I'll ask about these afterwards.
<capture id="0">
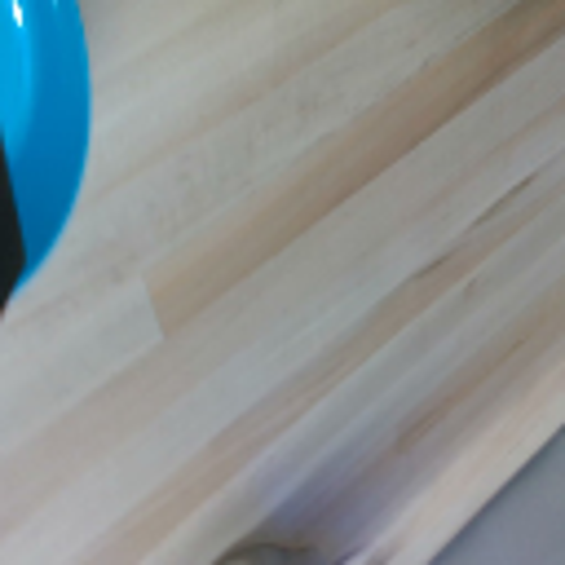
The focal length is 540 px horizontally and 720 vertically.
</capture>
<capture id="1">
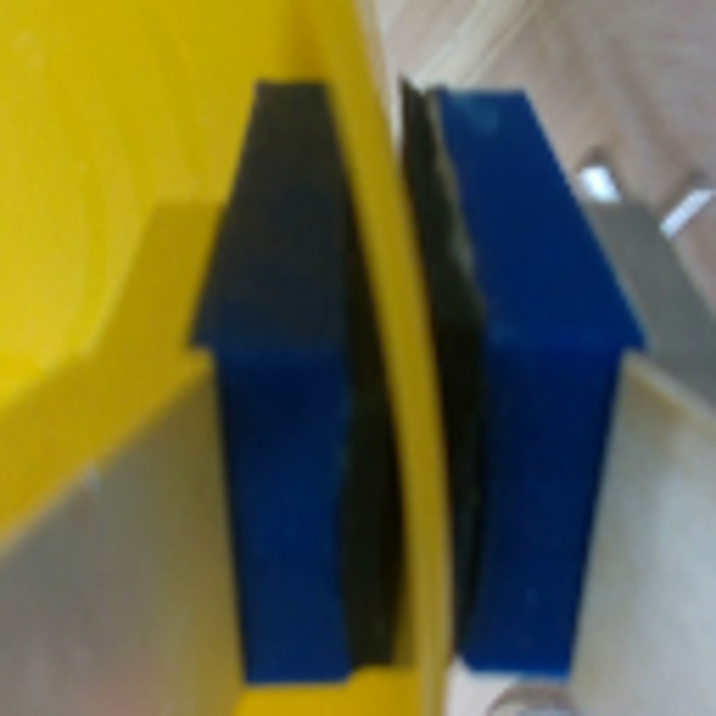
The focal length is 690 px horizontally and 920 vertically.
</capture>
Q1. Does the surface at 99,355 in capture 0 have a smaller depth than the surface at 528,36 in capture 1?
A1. Yes

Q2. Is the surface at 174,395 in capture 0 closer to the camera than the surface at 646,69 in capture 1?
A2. Yes

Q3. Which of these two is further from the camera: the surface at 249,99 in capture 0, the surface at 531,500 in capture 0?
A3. The surface at 531,500 in capture 0

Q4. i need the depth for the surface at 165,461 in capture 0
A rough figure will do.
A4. 322 millimetres

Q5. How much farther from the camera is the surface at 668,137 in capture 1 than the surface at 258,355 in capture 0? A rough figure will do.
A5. 245 millimetres

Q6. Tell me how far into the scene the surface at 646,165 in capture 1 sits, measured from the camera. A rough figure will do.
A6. 578 millimetres

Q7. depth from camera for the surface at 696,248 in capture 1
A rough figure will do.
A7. 601 millimetres

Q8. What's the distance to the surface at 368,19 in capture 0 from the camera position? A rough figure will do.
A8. 281 millimetres

